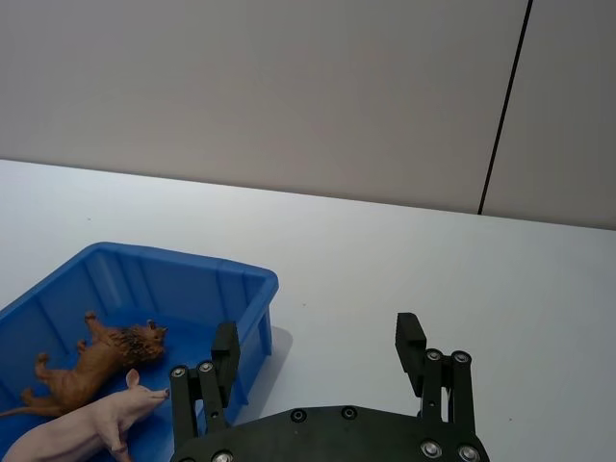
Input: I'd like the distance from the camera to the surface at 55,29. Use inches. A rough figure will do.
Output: 21in.
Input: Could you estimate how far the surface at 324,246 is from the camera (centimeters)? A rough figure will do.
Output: The surface at 324,246 sits about 45cm away.
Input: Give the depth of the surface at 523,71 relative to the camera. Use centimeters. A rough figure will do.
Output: That's 40cm.
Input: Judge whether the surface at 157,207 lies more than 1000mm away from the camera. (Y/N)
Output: N
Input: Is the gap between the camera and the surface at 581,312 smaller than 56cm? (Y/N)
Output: Y
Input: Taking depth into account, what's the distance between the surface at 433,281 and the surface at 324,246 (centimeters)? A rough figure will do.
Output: Roughly 13cm.
